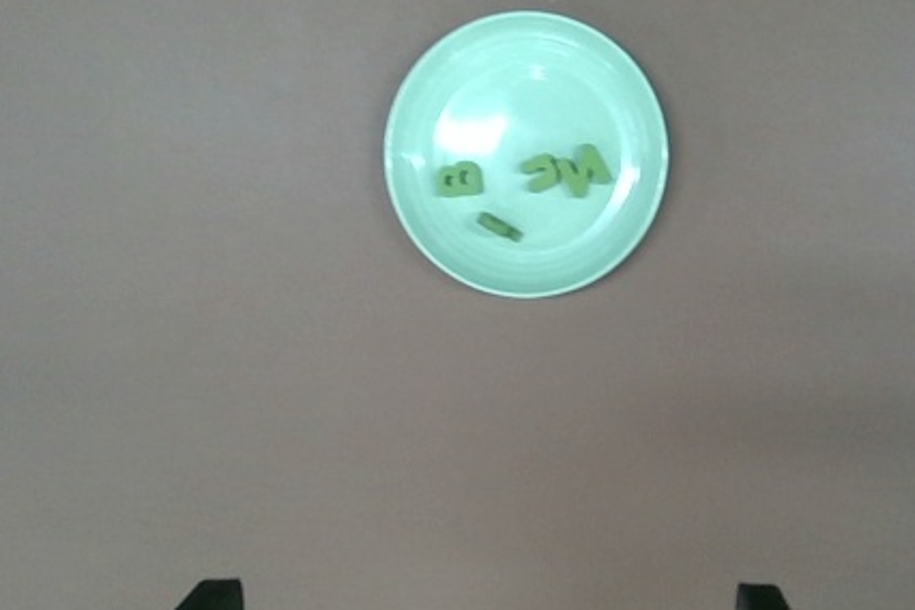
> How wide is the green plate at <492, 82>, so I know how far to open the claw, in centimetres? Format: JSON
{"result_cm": 20.3}
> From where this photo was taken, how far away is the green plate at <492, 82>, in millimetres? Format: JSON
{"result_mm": 602}
